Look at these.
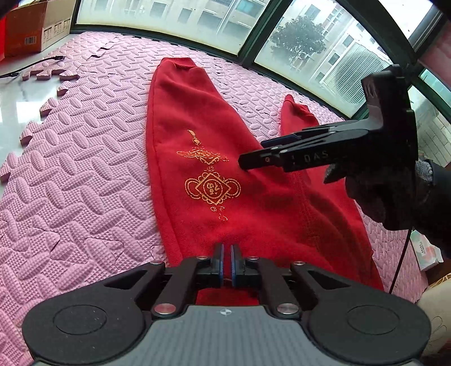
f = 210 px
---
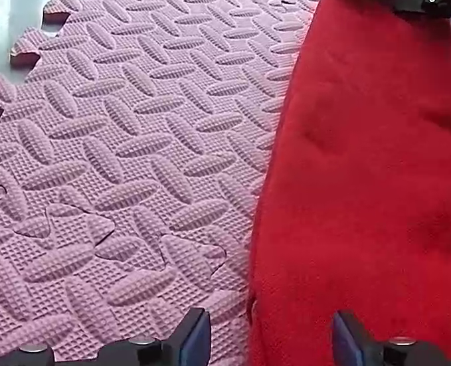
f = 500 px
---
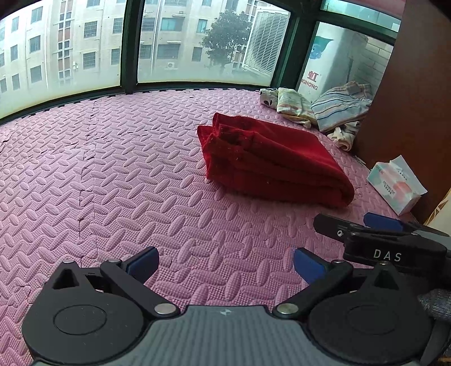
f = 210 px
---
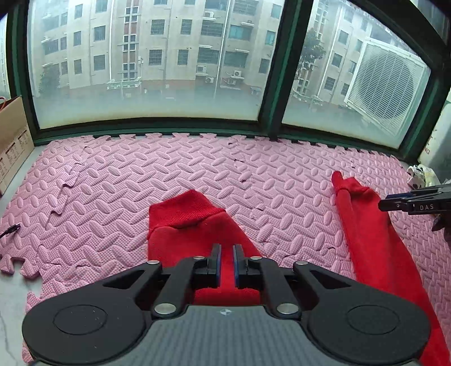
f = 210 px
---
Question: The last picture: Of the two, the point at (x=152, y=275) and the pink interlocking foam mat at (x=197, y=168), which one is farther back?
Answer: the pink interlocking foam mat at (x=197, y=168)

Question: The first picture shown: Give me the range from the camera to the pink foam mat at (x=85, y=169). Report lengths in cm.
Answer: I'd estimate 17 cm.

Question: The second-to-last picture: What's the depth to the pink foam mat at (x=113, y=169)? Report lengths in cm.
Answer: Its depth is about 30 cm.

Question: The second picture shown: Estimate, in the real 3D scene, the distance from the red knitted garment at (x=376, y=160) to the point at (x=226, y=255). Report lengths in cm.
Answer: Close to 11 cm.

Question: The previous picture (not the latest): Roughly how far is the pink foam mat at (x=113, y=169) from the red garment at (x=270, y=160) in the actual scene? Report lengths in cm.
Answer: I get 24 cm.

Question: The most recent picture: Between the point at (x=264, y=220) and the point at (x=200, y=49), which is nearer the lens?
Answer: The point at (x=264, y=220) sits closer.

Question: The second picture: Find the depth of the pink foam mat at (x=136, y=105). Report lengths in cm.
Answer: I'd say 29 cm.

